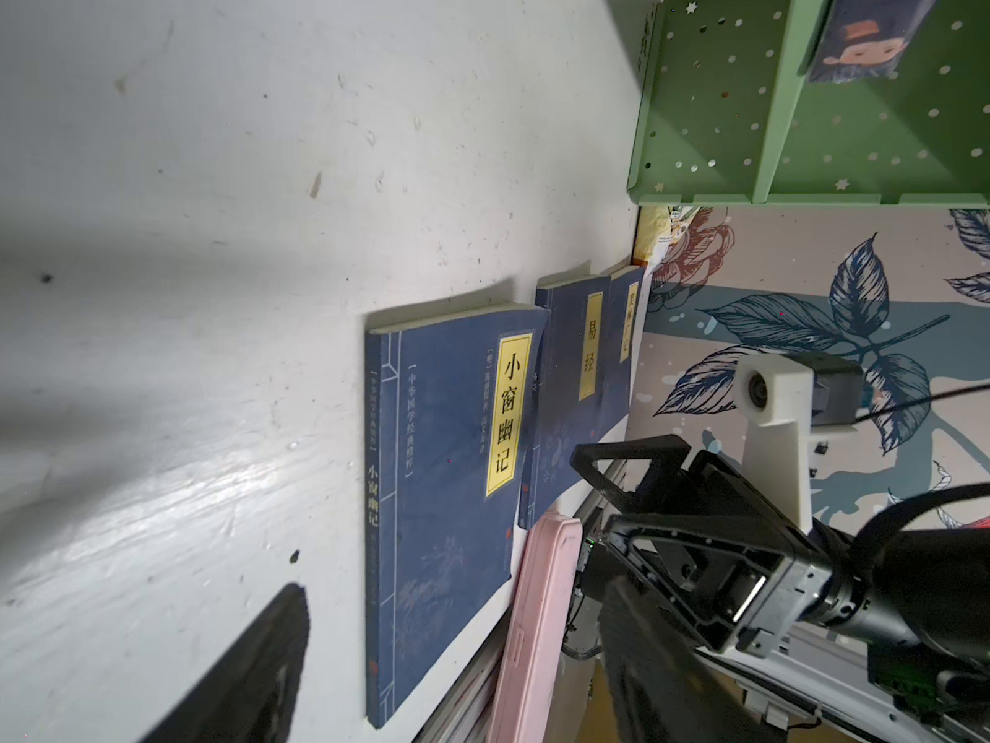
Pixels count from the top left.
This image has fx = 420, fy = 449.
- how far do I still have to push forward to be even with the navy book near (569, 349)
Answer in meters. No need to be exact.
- 0.25 meters ahead.
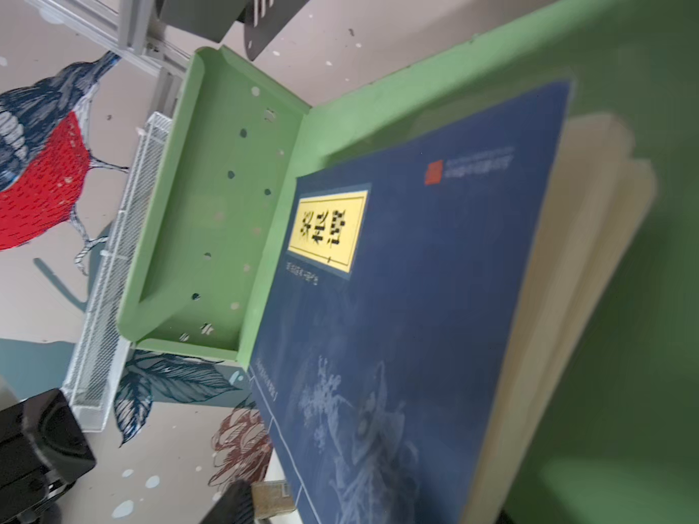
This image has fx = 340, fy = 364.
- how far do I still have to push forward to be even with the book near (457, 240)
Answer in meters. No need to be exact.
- 0.02 meters ahead.
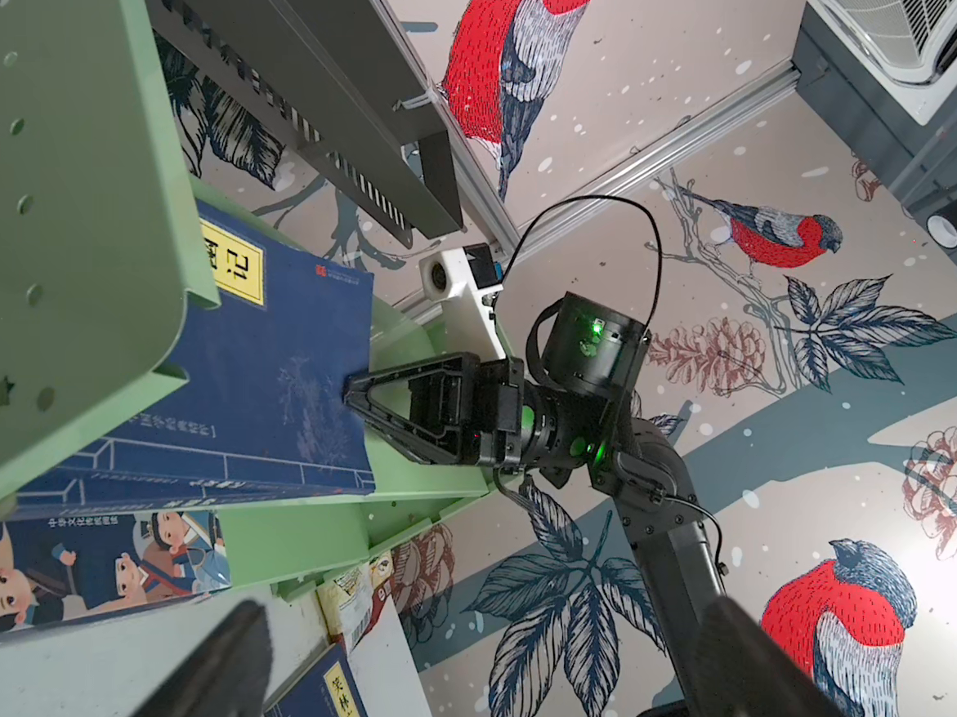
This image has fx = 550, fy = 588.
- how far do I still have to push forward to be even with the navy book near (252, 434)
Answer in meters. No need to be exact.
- 0.14 meters ahead.
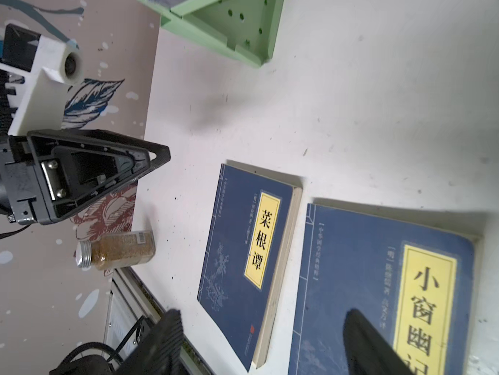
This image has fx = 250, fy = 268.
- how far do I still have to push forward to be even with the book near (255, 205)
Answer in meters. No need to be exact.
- 0.17 meters ahead.
